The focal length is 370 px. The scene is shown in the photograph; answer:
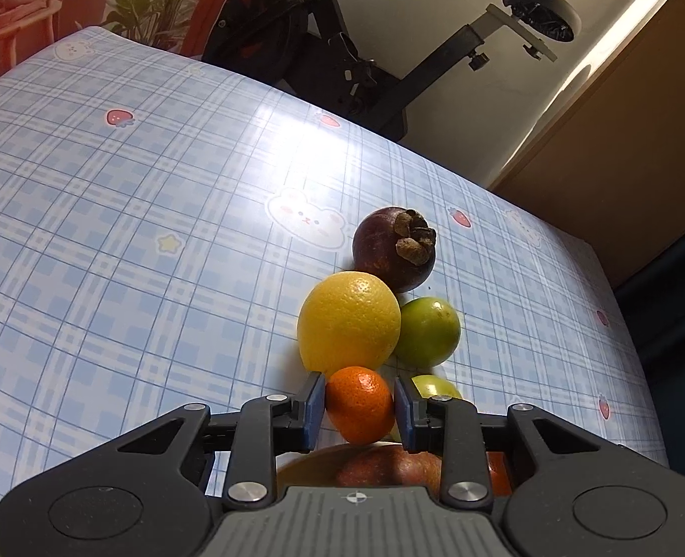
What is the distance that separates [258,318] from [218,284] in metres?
0.033

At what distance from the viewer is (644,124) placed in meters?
0.417

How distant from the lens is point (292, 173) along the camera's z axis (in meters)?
0.309

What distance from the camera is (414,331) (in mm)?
224

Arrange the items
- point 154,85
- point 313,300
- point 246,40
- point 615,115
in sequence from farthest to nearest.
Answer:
point 246,40 → point 615,115 → point 154,85 → point 313,300

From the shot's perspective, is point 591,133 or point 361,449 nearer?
point 361,449

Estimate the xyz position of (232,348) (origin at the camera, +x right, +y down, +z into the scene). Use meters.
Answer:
(-0.062, 0.039, 0.201)

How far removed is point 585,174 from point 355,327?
565 mm

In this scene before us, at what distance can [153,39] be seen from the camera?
0.708 meters

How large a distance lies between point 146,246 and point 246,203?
8.4 cm

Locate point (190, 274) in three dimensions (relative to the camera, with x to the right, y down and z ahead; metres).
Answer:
(-0.092, -0.003, 0.214)

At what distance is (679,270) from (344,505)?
752 mm

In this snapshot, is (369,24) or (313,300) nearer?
(313,300)

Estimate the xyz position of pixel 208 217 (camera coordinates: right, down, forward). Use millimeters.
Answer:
(-93, -42, 244)

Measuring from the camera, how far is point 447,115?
46.69 inches

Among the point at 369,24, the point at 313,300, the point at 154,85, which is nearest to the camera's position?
the point at 313,300

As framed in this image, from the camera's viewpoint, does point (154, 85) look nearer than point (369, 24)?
Yes

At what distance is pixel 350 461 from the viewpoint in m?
0.148

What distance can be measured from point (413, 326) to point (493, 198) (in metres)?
0.335

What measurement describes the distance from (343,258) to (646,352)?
0.623m

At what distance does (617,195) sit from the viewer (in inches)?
20.01

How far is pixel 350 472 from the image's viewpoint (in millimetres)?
140

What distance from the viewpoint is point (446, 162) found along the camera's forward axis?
1298 mm
